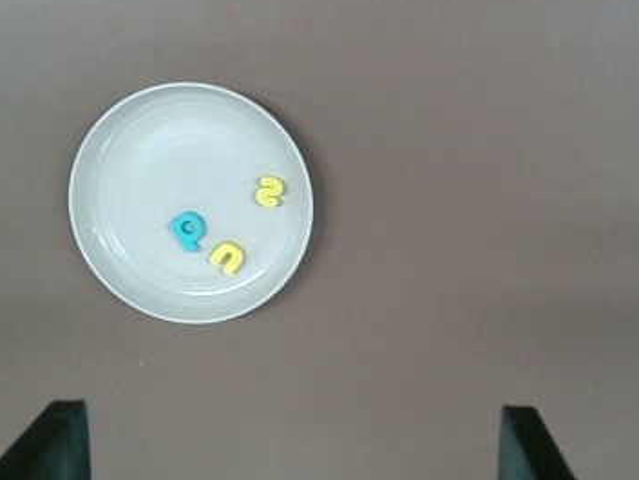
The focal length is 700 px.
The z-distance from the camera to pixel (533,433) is 13.5 cm.
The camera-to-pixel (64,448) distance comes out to 14.4 cm.
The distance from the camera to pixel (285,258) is 58.5 cm.
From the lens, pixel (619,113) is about 55.1 cm away.
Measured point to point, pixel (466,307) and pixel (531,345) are 6.6 cm apart.
